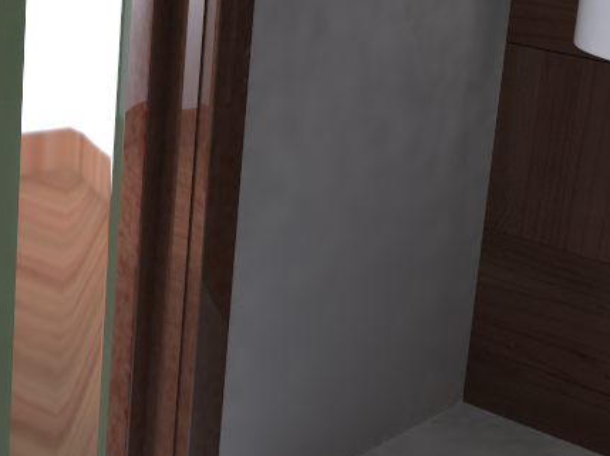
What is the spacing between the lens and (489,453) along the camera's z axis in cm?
202

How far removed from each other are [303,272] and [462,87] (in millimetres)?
419

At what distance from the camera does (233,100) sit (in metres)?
1.56

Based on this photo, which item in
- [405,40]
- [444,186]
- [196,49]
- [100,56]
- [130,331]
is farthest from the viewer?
[444,186]

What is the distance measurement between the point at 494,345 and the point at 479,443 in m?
0.18

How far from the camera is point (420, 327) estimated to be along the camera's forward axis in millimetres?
2036

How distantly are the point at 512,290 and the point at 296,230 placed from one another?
52 centimetres

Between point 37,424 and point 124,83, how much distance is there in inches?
4.4

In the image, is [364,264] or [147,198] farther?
[364,264]

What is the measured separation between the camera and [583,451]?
205 centimetres

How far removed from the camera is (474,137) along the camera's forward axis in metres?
2.02

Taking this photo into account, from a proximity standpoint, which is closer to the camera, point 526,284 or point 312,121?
point 312,121

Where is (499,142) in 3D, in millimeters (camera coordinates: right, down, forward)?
(320, -140, 2061)

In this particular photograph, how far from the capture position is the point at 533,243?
2.05 metres

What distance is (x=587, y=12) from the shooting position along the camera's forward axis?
1.52 m

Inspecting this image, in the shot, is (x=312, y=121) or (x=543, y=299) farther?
(x=543, y=299)

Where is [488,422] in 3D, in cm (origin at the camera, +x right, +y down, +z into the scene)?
(31, 33, 213)

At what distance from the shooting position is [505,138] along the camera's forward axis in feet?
6.73

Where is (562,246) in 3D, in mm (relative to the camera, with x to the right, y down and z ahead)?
(416, 31, 2018)

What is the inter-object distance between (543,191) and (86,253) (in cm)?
167

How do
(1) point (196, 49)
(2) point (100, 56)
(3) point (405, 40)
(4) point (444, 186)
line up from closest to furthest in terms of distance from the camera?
(2) point (100, 56), (1) point (196, 49), (3) point (405, 40), (4) point (444, 186)

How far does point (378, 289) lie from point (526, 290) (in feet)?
0.98

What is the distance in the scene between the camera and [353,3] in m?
1.69
